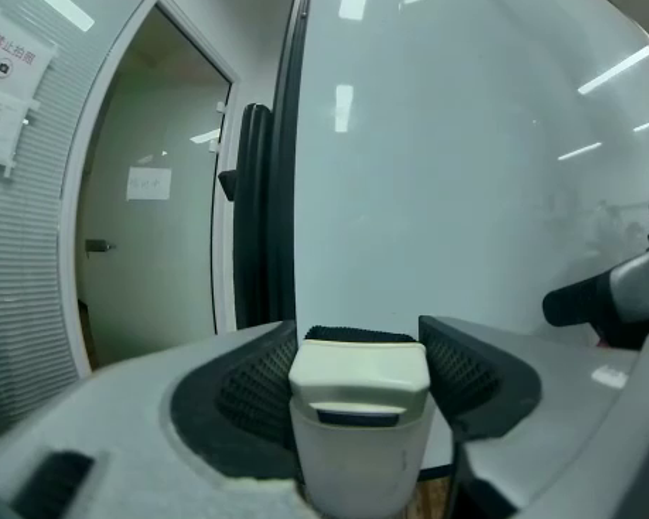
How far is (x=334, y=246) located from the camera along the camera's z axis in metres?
0.142

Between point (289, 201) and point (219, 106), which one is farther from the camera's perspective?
point (219, 106)

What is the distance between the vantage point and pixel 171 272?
4.059 ft

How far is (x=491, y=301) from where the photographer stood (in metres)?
0.133

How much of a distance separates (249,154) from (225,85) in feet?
5.879

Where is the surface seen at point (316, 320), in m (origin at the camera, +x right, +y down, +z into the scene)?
(-0.006, 0.042, 0.147)

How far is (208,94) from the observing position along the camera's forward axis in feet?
3.765

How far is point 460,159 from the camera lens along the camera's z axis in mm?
122

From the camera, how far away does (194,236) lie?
1.349m

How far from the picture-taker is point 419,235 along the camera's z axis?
13.3cm

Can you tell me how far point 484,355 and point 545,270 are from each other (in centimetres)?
14.7

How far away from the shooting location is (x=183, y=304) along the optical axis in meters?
1.321

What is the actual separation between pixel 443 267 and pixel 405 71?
158mm

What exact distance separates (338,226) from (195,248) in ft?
4.956

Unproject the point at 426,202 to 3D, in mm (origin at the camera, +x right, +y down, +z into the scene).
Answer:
(68, -37, 129)

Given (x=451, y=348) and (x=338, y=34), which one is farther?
(x=338, y=34)

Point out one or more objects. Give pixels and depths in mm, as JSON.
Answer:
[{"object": "eraser", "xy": [361, 419], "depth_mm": 68}]

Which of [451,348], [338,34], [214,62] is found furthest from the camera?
[214,62]
